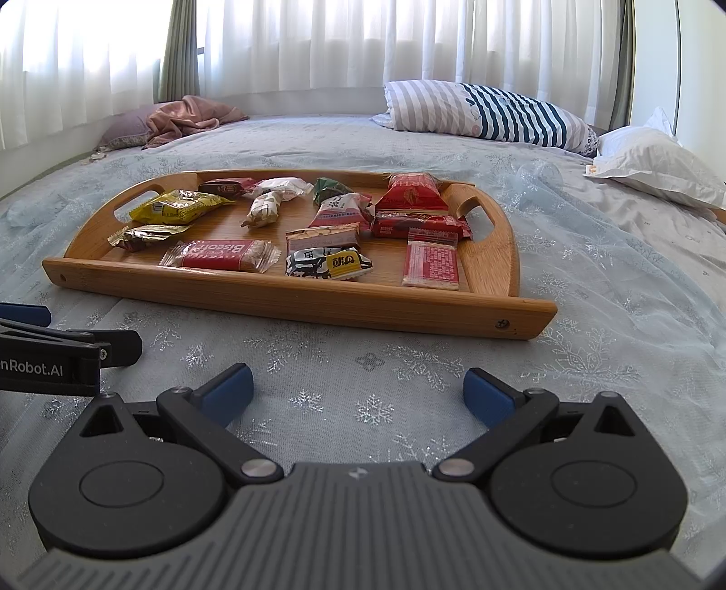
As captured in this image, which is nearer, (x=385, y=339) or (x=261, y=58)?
(x=385, y=339)

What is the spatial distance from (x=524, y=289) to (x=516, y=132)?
111.4 cm

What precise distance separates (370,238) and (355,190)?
0.417ft

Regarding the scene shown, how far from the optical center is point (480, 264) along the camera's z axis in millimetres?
218

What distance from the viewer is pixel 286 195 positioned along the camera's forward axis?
0.32 meters

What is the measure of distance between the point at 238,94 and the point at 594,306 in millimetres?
1817

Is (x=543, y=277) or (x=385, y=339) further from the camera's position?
(x=543, y=277)

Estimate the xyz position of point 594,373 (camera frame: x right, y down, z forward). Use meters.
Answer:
(0.127, 0.046, 0.148)

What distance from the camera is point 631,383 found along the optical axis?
5.43 inches

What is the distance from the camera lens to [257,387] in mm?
143

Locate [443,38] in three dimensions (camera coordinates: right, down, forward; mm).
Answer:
(390, -1178, 1238)

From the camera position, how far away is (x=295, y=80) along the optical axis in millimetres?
1418

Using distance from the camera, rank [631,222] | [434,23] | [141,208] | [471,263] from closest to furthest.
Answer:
[471,263] → [141,208] → [631,222] → [434,23]

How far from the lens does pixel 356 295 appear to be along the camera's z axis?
6.66 inches

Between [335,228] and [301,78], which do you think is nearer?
[335,228]

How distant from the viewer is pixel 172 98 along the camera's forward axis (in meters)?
1.27

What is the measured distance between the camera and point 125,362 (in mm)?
138

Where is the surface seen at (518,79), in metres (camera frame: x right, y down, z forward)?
(0.778, -1.028, 1.294)

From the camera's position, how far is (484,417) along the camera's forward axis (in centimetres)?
10.9

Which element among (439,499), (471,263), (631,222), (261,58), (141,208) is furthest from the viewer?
(261,58)

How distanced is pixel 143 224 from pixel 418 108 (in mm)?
1006

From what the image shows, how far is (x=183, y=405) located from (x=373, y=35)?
1724 mm

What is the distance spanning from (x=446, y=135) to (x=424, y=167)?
2.166 feet
